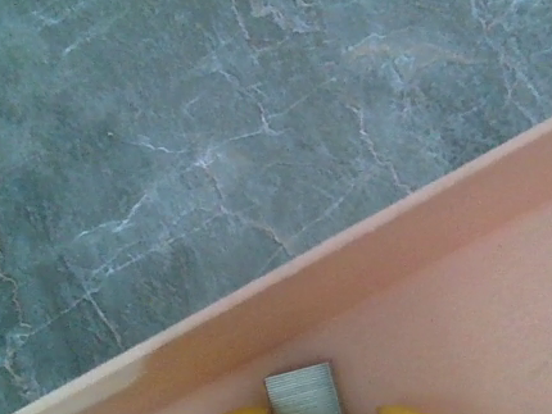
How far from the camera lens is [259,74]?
11.0cm

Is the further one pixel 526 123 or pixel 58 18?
pixel 58 18

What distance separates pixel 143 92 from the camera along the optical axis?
114 mm

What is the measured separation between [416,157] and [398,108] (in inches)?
0.44

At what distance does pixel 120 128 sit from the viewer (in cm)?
11.3

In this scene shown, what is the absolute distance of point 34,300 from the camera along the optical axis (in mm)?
108

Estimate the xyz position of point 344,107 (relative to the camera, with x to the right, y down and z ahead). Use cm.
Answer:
(1.5, -2.1, 10.6)

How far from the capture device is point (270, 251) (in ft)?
0.34

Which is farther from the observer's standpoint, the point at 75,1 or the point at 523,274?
the point at 75,1

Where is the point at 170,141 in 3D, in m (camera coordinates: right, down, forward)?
(-0.022, -0.014, 0.111)

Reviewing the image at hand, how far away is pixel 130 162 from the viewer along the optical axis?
0.11 metres

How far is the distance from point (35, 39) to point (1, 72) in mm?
11

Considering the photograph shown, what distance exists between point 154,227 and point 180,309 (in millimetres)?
18

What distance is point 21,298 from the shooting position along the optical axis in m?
0.11

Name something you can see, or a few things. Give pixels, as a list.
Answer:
- wall [420, 246]

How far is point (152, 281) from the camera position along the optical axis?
0.10 metres
